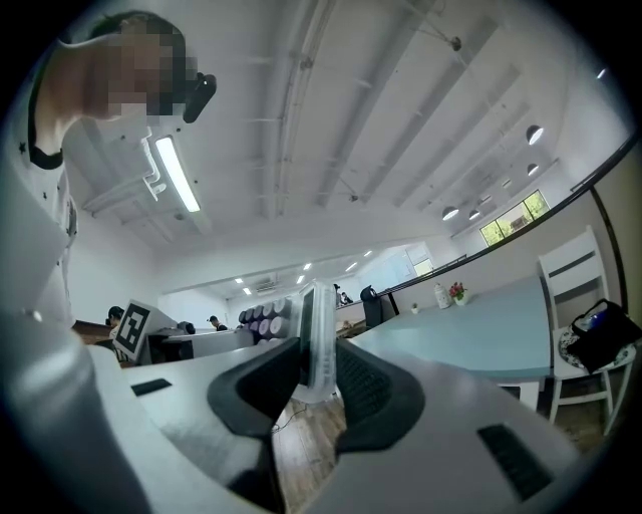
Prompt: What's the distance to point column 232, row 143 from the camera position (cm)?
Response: 162.7 cm

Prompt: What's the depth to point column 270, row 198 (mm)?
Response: 2708 mm

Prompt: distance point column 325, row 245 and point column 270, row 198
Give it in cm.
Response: 154.5 cm

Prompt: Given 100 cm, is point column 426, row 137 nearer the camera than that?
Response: no

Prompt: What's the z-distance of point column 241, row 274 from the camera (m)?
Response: 2.689 m

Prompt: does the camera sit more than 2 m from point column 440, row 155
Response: yes

